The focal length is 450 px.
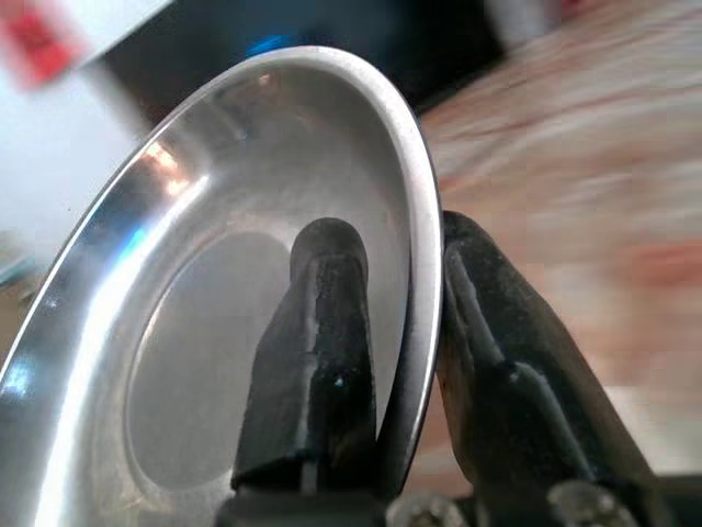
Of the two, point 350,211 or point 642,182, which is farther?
point 642,182

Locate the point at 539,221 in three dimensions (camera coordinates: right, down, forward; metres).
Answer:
(0.148, -0.029, 0.346)

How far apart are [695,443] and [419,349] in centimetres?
15.0

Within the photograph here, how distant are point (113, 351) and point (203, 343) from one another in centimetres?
6.0

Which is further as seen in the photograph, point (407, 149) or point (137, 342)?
point (137, 342)

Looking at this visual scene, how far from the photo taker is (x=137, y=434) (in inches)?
6.42

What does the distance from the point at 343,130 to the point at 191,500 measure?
11.8 centimetres

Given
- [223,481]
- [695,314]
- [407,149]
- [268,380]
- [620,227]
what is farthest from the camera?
[620,227]

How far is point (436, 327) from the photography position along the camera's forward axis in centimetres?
6.8

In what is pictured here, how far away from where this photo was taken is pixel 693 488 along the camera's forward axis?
0.187 feet

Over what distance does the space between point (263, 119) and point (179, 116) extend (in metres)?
0.04

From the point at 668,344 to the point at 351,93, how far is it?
18.0 cm

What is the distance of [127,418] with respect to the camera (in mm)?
171

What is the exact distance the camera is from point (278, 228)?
160 millimetres

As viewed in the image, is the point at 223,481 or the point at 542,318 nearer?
the point at 542,318

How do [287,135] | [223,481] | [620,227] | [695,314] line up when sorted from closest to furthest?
[223,481]
[287,135]
[695,314]
[620,227]

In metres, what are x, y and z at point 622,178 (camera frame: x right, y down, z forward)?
(0.204, -0.060, 0.329)

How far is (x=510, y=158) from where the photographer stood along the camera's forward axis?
1.598 ft

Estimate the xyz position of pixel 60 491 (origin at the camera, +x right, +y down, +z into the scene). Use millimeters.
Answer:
(-108, 87, 166)

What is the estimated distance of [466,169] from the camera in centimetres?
53.5

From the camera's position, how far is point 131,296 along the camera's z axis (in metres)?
0.20

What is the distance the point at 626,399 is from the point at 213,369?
0.548ft

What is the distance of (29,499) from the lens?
16.0 centimetres
